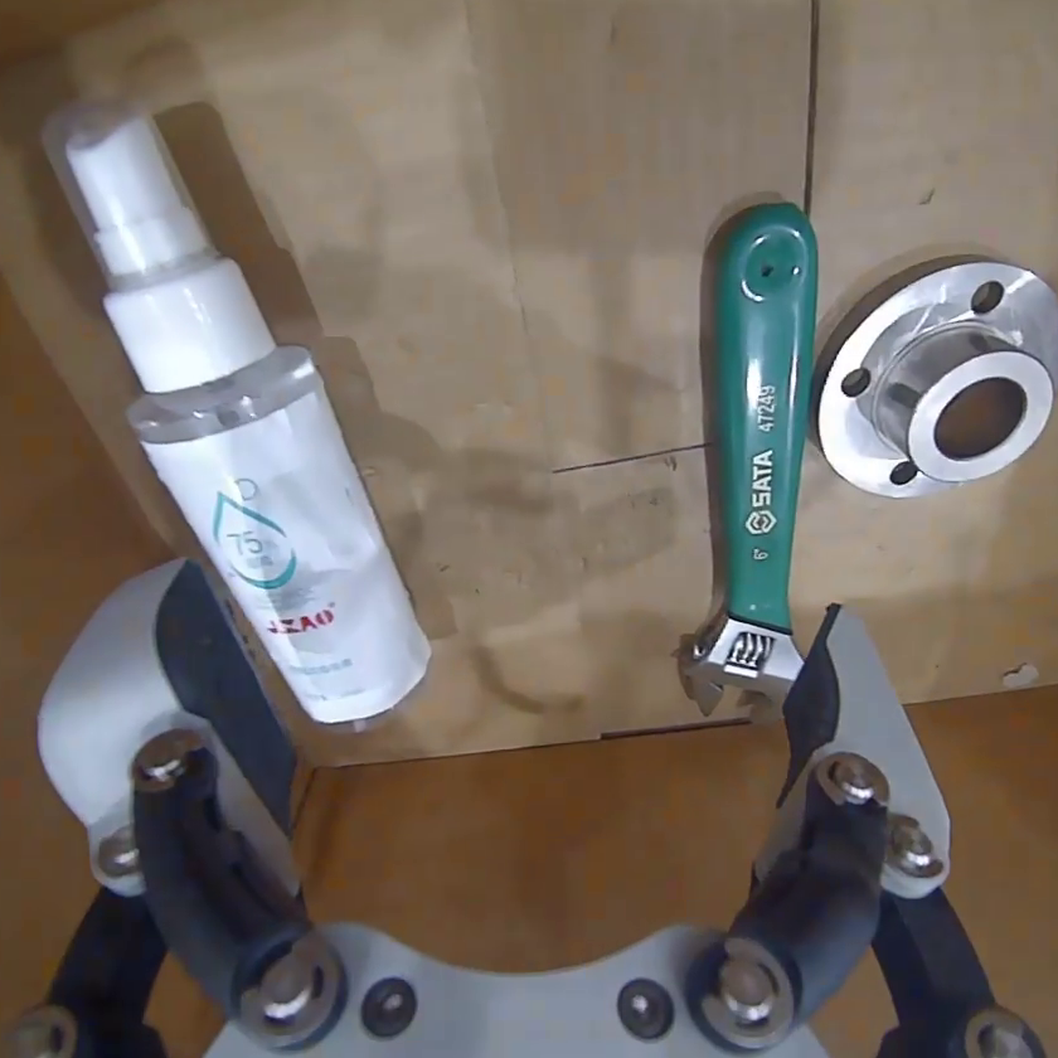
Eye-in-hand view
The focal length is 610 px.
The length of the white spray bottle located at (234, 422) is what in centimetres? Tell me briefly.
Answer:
13.8cm.
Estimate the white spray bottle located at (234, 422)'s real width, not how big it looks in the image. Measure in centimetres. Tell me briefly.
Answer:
Somewhere near 3.7cm.
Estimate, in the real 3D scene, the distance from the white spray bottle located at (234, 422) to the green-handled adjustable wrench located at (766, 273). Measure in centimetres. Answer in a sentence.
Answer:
That's roughly 11.2cm.
